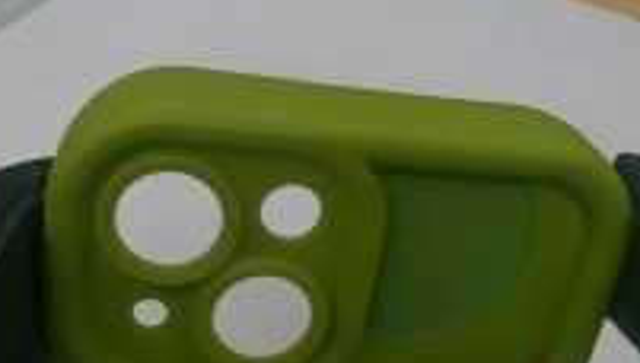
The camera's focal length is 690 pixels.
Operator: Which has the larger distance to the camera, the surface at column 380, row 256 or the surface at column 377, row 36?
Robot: the surface at column 377, row 36
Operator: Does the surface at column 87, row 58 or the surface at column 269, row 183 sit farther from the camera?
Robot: the surface at column 87, row 58
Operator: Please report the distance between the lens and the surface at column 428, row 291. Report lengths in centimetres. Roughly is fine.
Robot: around 9 cm
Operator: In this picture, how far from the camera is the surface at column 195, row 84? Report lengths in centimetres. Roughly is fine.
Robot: around 8 cm
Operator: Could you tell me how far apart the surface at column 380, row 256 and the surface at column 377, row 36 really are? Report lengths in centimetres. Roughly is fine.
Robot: around 28 cm
